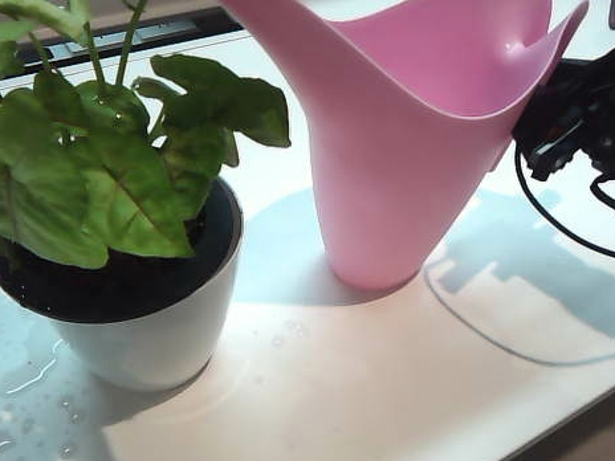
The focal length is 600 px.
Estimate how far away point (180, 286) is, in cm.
31.9
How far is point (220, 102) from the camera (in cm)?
28.0
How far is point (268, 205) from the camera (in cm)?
54.4
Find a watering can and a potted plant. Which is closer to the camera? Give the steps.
Watering can: pixel (468, 41), depth ≈ 39.7 cm
Potted plant: pixel (104, 207), depth ≈ 23.8 cm
Compare the depths: 23.8 < 39.7
Closer: potted plant
